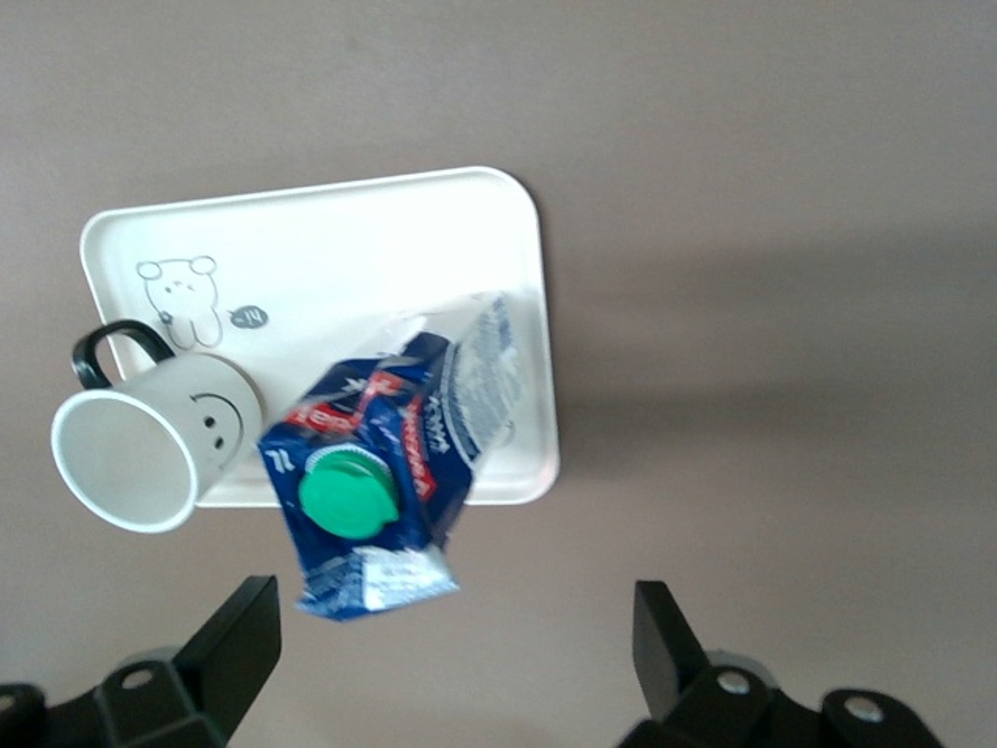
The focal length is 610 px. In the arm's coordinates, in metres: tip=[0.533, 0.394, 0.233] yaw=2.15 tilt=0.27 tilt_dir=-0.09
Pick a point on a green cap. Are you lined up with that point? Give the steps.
Green cap: at (348, 490)
Where the gripper would land: (542, 355)
Error right in the picture ~ -0.047 m
Error up in the picture ~ 0.010 m, ignoring height (the point only appears below the landing spot because of the viewpoint)
Picture right, in the arm's axes = (cos(yaw), sin(yaw)) = (cos(2.15), sin(2.15)) = (-0.547, 0.837)
Picture up, in the arm's axes = (-sin(yaw), cos(yaw)) = (-0.837, -0.547)
Move = error right * picture right + error up * picture up = -0.047 * (-0.547, 0.837) + 0.010 * (-0.837, -0.547) = (0.017, -0.045) m
Goal = tip + move = (0.533, 0.394) + (0.017, -0.045) = (0.550, 0.349) m
Distance to move = sqrt(0.017**2 + (-0.045)**2) = 0.048 m
Lined up (within 0.02 m)? 0.048 >= 0.02, so no
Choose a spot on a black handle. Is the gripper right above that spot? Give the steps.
Black handle: at (88, 370)
Where the gripper would land: (542, 355)
Error right in the picture ~ -0.259 m
Error up in the picture ~ 0.004 m
Picture right, in the arm's axes = (cos(yaw), sin(yaw)) = (cos(2.15), sin(2.15)) = (-0.547, 0.837)
Picture up, in the arm's axes = (-sin(yaw), cos(yaw)) = (-0.837, -0.547)
Move = error right * picture right + error up * picture up = -0.259 * (-0.547, 0.837) + 0.004 * (-0.837, -0.547) = (0.138, -0.219) m
Goal = tip + move = (0.533, 0.394) + (0.138, -0.219) = (0.671, 0.175) m
Distance to move = sqrt(0.138**2 + (-0.219)**2) = 0.259 m
Lined up (within 0.02 m)? 0.259 >= 0.02, so no
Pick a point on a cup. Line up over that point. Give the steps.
Cup: at (144, 443)
Where the gripper would land: (542, 355)
Error right in the picture ~ -0.260 m
Error up in the picture ~ -0.056 m
Picture right, in the arm's axes = (cos(yaw), sin(yaw)) = (cos(2.15), sin(2.15)) = (-0.547, 0.837)
Picture up, in the arm's axes = (-sin(yaw), cos(yaw)) = (-0.837, -0.547)
Move = error right * picture right + error up * picture up = -0.260 * (-0.547, 0.837) + (-0.056) * (-0.837, -0.547) = (0.189, -0.187) m
Goal = tip + move = (0.533, 0.394) + (0.189, -0.187) = (0.722, 0.207) m
Distance to move = sqrt(0.189**2 + (-0.187)**2) = 0.266 m
Already lined up (within 0.02 m)? 0.266 >= 0.02, so no
